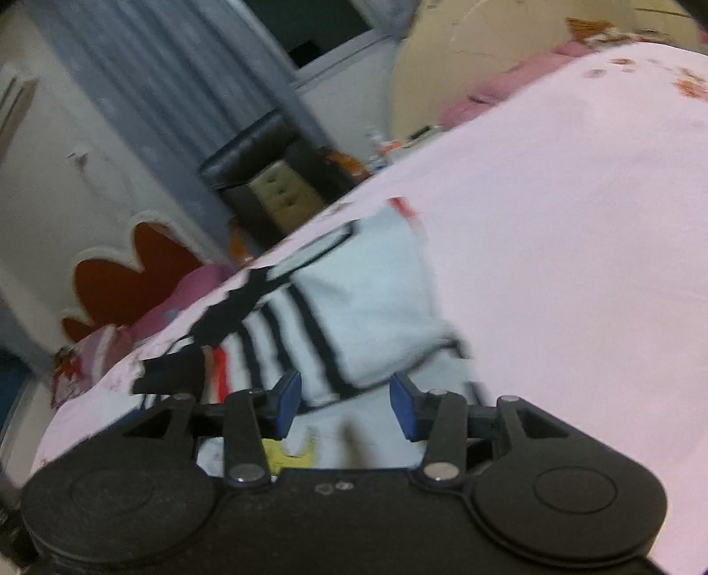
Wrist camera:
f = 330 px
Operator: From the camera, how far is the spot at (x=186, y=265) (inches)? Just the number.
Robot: 64.5
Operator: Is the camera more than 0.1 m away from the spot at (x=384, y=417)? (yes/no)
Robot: yes
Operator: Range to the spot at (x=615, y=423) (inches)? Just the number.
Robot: 4.5
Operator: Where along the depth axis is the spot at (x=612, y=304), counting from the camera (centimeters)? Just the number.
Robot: 14.8
